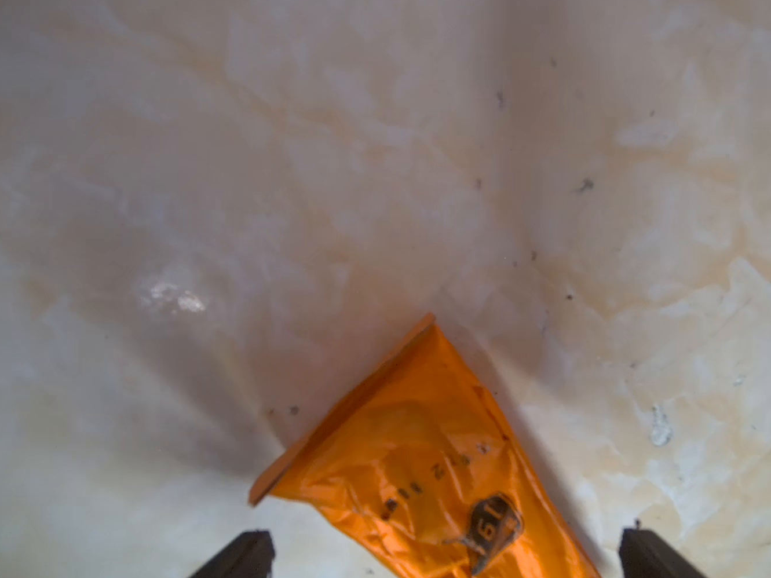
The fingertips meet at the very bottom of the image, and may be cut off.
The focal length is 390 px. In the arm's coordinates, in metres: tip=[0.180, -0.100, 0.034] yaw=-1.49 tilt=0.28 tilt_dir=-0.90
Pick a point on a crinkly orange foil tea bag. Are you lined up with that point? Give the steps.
Crinkly orange foil tea bag: pixel (441, 515)
Spot straight below the gripper: (434, 519)
Offset right in the image ≈ 0.002 m
Offset up in the image ≈ 0.001 m
Image right, in the arm's axes = (cos(yaw), sin(yaw)) = (cos(-1.49), sin(-1.49)) = (0.081, -0.997)
Image up, in the arm's axes = (-sin(yaw), cos(yaw)) = (0.997, 0.081)
Move = offset right × image right + offset up × image up = 0.002 × (0.081, -0.997) + 0.001 × (0.997, 0.081) = (0.001, -0.002) m
Goal = tip + move = (0.180, -0.100) + (0.001, -0.002) = (0.181, -0.102) m
Distance to move = √(0.001² + (-0.002)²) = 0.002 m
Lined up (within 0.02 m)? 0.002 < 0.02, so yes
